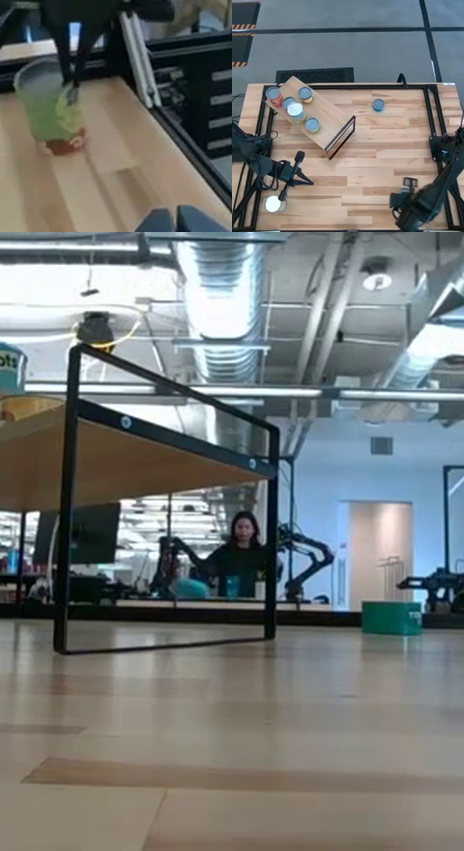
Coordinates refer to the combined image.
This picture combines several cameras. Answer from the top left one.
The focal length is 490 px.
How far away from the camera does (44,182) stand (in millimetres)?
497

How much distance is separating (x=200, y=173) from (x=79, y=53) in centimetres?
17.3

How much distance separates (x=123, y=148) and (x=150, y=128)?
54 mm

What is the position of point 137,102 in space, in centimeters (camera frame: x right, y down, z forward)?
(2.8, -1.7, 64.7)

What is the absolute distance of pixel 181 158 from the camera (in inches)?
20.86

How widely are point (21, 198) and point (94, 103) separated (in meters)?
0.21

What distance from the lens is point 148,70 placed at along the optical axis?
25.78 inches

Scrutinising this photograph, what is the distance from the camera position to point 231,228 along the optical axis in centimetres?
42.8

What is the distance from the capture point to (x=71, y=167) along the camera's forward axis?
52.1 cm

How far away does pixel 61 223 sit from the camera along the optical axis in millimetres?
442

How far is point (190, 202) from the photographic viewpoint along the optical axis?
0.46 meters

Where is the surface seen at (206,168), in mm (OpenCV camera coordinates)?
(95, 56, 511)

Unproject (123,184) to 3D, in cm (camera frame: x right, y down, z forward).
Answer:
(0.8, 6.9, 49.1)

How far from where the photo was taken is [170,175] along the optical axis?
1.646 feet

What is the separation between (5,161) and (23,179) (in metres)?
0.04

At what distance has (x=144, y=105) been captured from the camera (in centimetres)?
64.1
